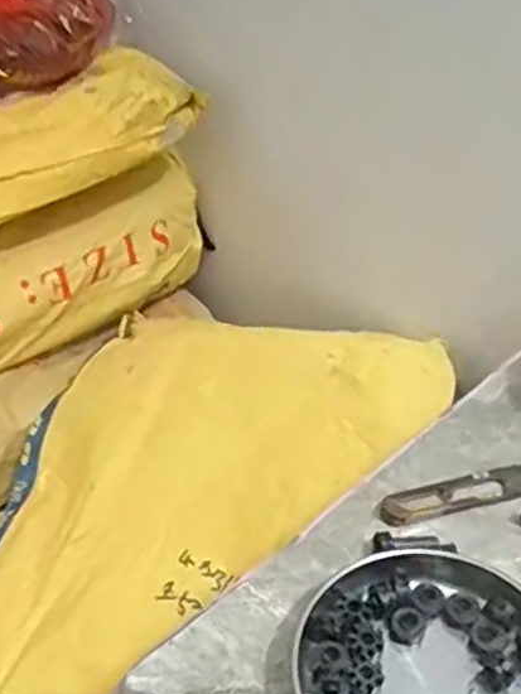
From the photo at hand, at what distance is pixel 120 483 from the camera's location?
931mm

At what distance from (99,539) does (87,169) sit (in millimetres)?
473

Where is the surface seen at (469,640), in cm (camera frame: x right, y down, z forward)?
(11.6, 16.2, 42.3)

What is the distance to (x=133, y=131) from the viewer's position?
3.408 feet

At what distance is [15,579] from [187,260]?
0.576 meters

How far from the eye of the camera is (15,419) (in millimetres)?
1090

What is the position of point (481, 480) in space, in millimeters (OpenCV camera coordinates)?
(145, 88, 509)

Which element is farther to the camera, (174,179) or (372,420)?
(174,179)

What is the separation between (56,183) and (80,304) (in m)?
0.176

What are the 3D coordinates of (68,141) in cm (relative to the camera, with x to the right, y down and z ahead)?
(-24.4, -25.9, 101.1)

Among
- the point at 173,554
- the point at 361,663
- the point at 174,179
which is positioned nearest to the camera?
the point at 361,663

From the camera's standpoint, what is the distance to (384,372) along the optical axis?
0.946 metres

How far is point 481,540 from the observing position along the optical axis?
18.58 inches

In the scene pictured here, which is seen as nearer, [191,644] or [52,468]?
[191,644]

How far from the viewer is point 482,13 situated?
146.1cm

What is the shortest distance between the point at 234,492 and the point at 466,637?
51.5 centimetres

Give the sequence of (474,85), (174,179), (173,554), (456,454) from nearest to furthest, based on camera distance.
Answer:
(456,454), (173,554), (174,179), (474,85)

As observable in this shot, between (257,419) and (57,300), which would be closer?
(257,419)

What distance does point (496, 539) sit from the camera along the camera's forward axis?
0.475 metres

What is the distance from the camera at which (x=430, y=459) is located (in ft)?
1.740

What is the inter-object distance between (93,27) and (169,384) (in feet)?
1.537

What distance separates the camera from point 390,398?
0.919 m

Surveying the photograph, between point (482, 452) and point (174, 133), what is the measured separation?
682 mm
